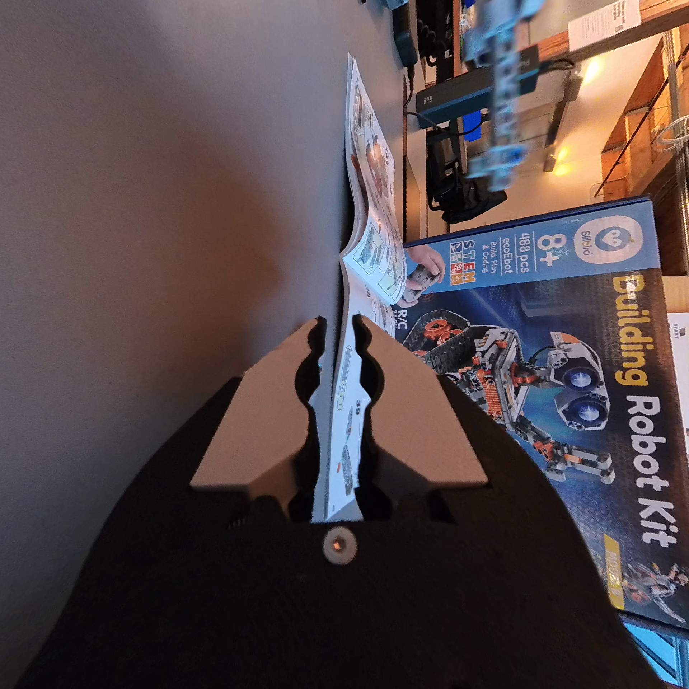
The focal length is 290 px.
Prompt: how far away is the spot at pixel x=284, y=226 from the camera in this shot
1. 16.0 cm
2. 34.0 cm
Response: 1

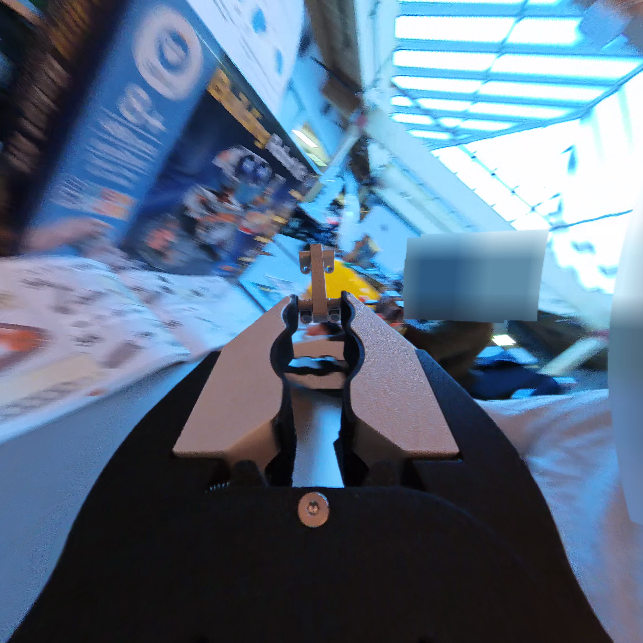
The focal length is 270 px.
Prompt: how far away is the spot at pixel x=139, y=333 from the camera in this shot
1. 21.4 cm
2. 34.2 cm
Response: 1

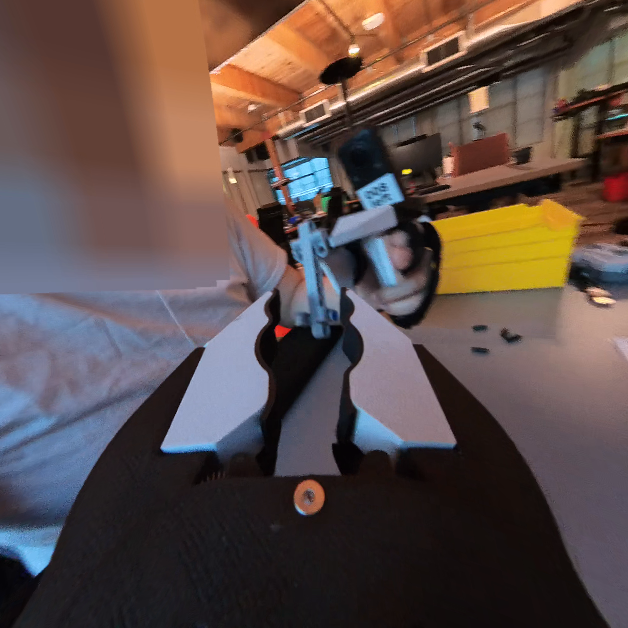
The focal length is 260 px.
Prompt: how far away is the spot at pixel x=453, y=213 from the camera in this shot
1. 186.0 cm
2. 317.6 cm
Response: 1

